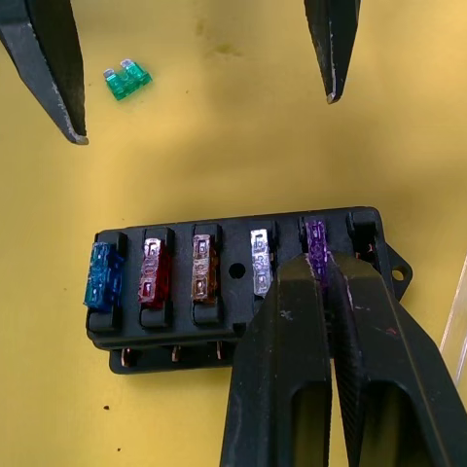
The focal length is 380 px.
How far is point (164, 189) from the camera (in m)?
0.146
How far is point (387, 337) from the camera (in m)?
0.064
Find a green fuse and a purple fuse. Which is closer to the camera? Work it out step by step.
Green fuse: pixel (127, 79), depth ~ 16.3 cm
Purple fuse: pixel (314, 236), depth ~ 10.7 cm
Comparison: 10.7 < 16.3
Answer: purple fuse
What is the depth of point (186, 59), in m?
0.169
